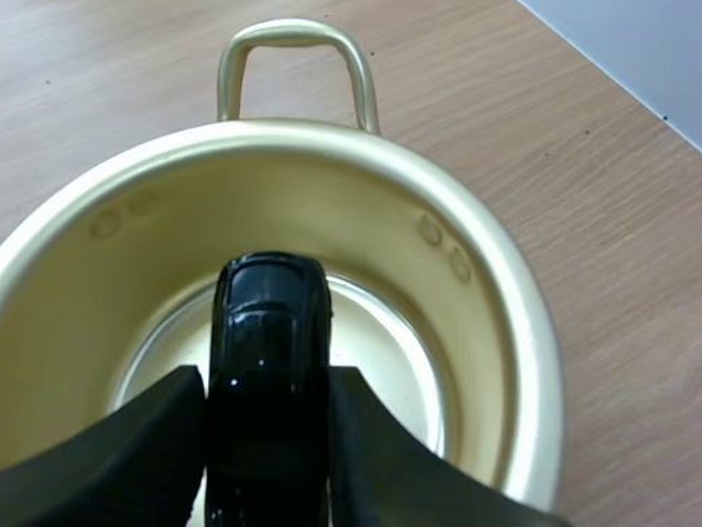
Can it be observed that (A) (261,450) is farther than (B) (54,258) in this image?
No

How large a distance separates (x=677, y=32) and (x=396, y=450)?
0.766 ft

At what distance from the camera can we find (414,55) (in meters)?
0.291

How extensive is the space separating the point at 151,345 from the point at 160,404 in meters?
0.109

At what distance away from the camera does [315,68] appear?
29.2cm

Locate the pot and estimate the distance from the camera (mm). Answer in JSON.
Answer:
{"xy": [175, 260], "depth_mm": 189}

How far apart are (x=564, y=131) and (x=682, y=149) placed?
0.050 metres

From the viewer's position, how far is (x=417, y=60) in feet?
0.950

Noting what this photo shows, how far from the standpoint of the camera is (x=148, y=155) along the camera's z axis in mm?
166

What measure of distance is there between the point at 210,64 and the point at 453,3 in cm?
14.7

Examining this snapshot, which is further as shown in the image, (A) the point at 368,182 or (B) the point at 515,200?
(B) the point at 515,200

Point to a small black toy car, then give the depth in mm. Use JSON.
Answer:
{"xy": [266, 392], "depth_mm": 111}

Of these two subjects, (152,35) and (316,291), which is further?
(152,35)

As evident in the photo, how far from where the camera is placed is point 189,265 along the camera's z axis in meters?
0.193

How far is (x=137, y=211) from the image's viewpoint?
0.169 metres

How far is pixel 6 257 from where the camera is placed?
5.99 inches

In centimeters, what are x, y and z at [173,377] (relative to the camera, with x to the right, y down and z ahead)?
(-3.7, 2.4, 11.0)

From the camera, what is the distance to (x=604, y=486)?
17.8cm

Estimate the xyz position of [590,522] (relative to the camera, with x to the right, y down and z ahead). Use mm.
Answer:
(75, 81, 173)
